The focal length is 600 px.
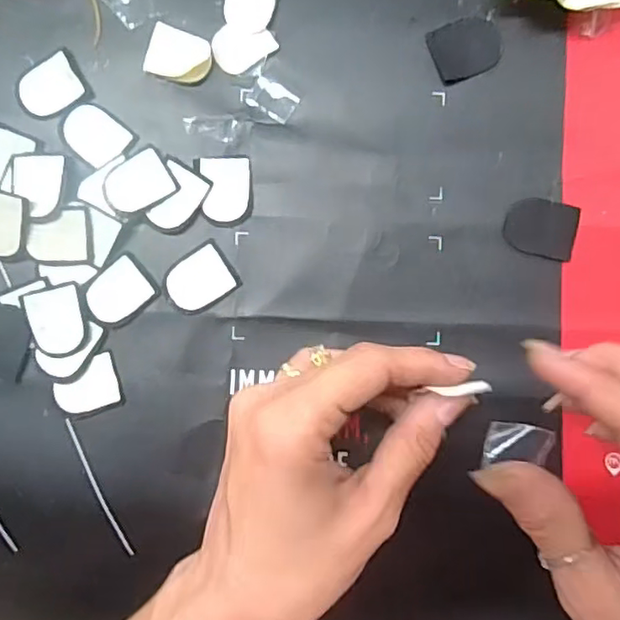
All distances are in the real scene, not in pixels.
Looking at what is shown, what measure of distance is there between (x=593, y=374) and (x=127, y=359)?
8.16 inches

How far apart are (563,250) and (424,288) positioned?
70 millimetres

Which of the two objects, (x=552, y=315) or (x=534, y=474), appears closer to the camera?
(x=534, y=474)

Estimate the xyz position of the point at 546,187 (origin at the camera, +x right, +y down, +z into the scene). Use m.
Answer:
(0.117, -0.061, 0.290)

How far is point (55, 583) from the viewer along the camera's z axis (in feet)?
1.177

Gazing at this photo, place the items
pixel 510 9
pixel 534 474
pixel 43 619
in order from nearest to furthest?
pixel 534 474, pixel 510 9, pixel 43 619

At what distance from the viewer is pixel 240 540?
21.0 centimetres

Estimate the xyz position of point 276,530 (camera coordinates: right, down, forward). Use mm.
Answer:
(-11, 72, 204)

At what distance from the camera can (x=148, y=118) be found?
29.0 centimetres

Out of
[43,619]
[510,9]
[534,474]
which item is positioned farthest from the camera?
[43,619]

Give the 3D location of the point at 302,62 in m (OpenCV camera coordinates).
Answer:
(-0.003, -0.123, 0.290)

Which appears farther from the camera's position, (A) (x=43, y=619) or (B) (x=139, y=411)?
(A) (x=43, y=619)

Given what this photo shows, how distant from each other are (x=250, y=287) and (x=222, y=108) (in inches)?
3.50

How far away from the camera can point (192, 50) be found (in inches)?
11.21

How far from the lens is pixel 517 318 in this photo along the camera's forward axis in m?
0.292

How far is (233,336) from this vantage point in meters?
0.295

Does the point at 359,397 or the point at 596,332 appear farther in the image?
the point at 596,332

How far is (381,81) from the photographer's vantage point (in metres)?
0.289

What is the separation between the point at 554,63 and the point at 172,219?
0.203 meters

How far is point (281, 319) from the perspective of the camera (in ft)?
0.969

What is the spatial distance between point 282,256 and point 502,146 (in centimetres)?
12.1

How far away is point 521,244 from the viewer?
0.290m

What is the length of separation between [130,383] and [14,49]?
175 millimetres
